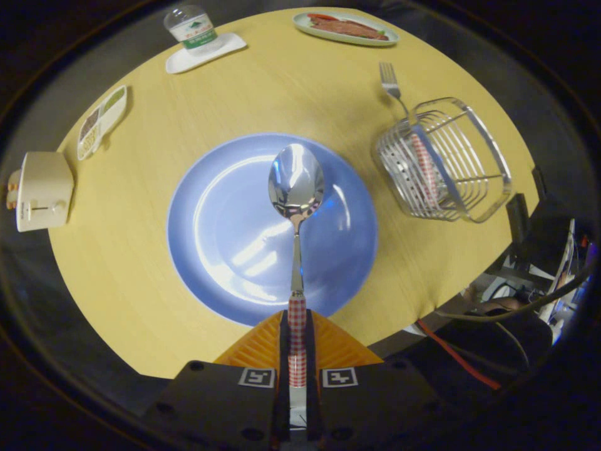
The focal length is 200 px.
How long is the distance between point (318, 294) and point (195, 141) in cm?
23.2

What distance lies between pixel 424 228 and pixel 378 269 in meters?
0.07

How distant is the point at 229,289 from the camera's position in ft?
0.64

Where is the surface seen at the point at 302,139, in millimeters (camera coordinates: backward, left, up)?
(-169, -1, 88)

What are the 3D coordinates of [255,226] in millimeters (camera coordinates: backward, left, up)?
(-192, 43, -1)

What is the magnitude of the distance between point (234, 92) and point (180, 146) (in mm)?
99

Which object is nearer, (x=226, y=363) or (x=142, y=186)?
(x=226, y=363)

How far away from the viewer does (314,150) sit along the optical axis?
0.17 meters

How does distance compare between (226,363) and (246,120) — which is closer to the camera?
(226,363)

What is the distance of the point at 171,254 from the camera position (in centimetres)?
17.0

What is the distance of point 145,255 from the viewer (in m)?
0.20

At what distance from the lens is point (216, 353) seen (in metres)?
0.21

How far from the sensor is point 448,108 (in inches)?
7.59

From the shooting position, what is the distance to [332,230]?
0.627ft

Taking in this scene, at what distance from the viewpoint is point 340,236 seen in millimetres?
191

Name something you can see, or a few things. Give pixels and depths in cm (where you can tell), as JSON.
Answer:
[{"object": "sectioned dish", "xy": [101, 123]}, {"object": "round blue plate", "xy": [221, 250], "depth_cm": 19.5}, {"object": "wire cutlery holder", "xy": [446, 163]}, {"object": "fork", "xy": [394, 88]}, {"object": "toaster", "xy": [43, 191]}, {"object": "white tray", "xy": [206, 55]}]

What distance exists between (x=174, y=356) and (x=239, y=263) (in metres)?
0.24
